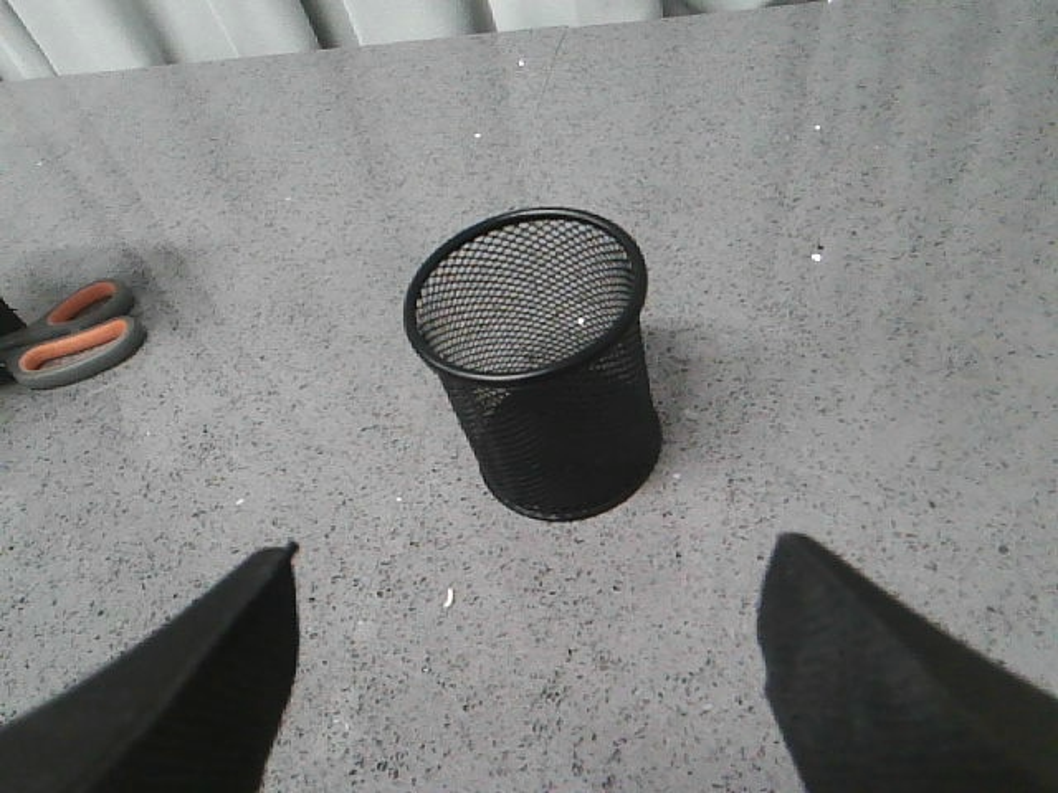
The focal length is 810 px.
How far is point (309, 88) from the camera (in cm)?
63.8
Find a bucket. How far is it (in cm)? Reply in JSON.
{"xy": [546, 415], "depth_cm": 28.3}
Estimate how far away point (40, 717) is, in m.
0.07
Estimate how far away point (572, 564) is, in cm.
32.1
